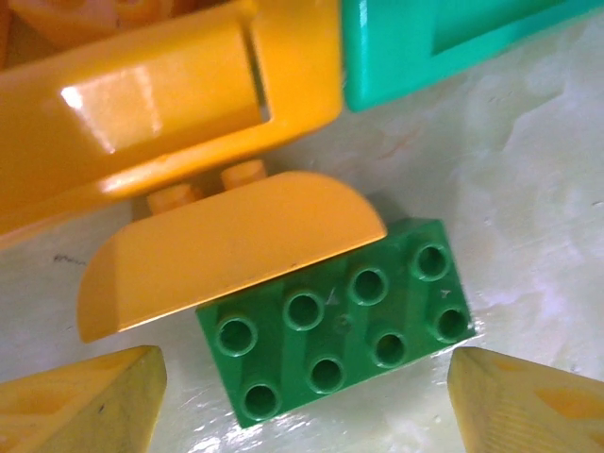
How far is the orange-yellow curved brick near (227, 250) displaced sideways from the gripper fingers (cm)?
1.5 centimetres left

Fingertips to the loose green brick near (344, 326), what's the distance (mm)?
14 millimetres

